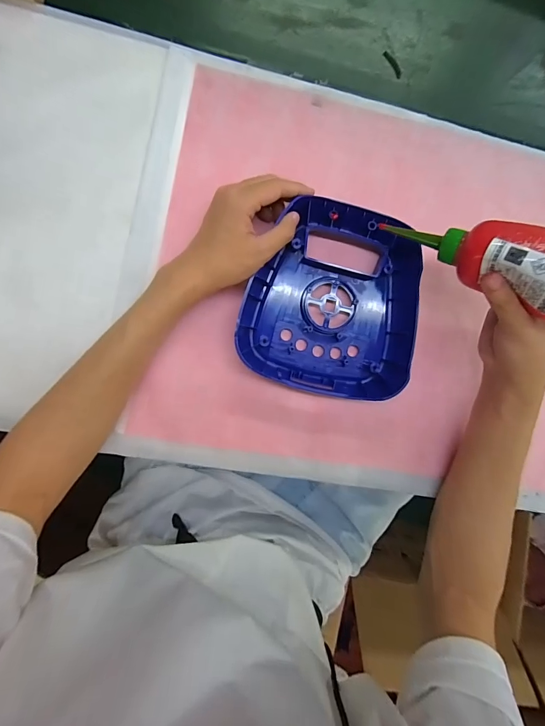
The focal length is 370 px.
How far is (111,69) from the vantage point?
0.33m

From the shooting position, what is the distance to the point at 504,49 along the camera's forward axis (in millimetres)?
367

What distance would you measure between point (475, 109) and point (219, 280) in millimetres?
358

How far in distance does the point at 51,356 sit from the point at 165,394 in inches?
4.38

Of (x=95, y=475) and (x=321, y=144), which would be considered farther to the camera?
(x=95, y=475)

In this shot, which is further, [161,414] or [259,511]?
[259,511]

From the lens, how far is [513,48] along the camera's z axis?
0.37m

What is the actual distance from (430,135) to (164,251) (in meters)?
0.31

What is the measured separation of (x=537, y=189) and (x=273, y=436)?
40.0 centimetres

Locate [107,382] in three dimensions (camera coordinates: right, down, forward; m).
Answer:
(-0.137, 0.014, 0.318)

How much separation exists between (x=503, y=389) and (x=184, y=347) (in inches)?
11.65

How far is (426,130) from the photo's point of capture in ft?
1.18

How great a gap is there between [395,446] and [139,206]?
0.37 m

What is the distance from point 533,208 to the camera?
377 mm

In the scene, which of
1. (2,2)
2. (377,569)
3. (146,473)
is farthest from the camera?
(377,569)

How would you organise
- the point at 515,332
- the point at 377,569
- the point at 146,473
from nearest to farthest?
the point at 515,332, the point at 146,473, the point at 377,569

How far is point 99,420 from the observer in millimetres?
331

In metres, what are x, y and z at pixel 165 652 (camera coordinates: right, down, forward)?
(-0.078, 0.213, 0.309)

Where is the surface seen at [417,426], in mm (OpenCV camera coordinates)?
(164, 70, 418)

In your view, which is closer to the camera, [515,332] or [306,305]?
[515,332]

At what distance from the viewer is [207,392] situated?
0.37m

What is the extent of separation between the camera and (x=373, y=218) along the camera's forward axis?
339 mm

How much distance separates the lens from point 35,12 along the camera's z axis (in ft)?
1.06
